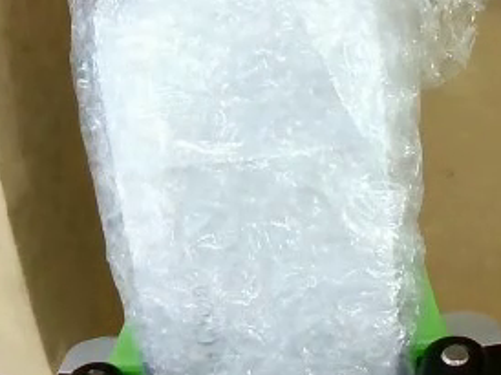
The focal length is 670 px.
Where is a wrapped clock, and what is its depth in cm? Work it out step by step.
Position in the image: (251, 251)
Edges: (84, 140), (417, 220)
Size in pixels = √((417 - 84)² + (220 - 140)²) = 342 px
Physical size ≈ 5.5 cm
Depth = focal length · physical size / size in pixels = 670 · 5.5 / 342 = 10.8 cm
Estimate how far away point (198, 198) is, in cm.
10.1
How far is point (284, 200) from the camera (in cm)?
10.0
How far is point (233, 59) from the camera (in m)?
0.096
